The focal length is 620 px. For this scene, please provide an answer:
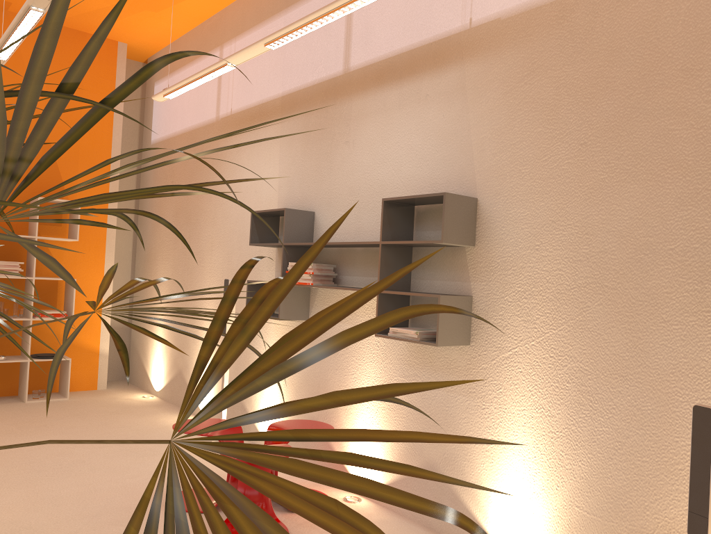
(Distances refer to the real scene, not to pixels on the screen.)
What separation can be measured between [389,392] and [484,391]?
2.26 metres

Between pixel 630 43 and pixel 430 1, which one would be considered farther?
pixel 430 1

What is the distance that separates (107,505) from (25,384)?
3.05 metres

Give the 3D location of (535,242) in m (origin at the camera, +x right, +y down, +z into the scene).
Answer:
(0.88, -0.12, 3.01)

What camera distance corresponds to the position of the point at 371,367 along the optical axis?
3904 mm

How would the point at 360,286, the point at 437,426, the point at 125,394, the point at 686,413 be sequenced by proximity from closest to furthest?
the point at 686,413 < the point at 437,426 < the point at 360,286 < the point at 125,394

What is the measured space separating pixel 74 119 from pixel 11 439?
11.2ft

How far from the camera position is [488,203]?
10.7 ft

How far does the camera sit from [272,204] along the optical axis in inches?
195

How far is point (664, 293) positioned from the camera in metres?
2.52

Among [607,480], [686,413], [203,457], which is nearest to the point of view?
[203,457]

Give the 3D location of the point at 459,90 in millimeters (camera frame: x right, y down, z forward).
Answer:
(585, -985, 3446)

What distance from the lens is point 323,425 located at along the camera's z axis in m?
3.85

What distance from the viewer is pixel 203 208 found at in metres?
5.94

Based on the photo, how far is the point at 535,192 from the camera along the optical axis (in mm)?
3024

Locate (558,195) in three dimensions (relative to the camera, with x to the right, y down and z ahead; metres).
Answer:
(0.96, -0.34, 2.92)

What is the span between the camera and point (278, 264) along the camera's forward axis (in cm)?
483

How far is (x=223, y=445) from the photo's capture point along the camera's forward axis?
1009mm

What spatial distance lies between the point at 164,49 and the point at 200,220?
2288mm

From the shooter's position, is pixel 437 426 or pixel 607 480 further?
pixel 437 426

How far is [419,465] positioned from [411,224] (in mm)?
1398

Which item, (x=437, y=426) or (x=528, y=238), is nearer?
(x=528, y=238)

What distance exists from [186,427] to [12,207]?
6143mm
